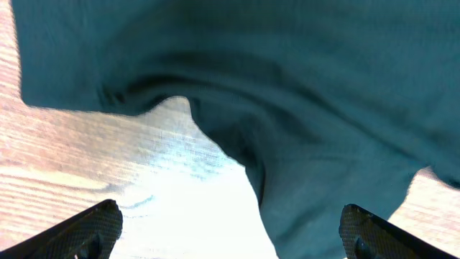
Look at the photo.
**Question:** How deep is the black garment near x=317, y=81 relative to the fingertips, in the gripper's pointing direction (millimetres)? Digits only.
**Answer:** 100

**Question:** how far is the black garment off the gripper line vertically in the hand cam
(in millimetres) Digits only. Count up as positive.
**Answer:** 28

